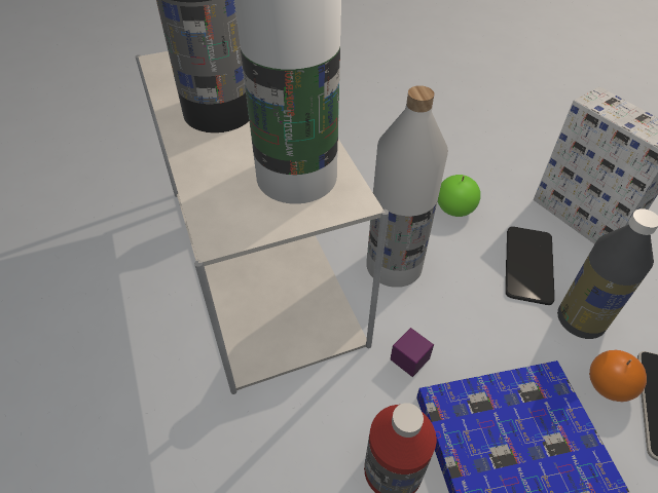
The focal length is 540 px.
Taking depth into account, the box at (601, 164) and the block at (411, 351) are 16 in apart.
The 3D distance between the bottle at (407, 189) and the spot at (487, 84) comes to 25 in.
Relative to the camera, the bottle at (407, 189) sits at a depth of 27 in.
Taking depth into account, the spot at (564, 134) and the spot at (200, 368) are 25 in apart.
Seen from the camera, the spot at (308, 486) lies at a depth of 25 in.
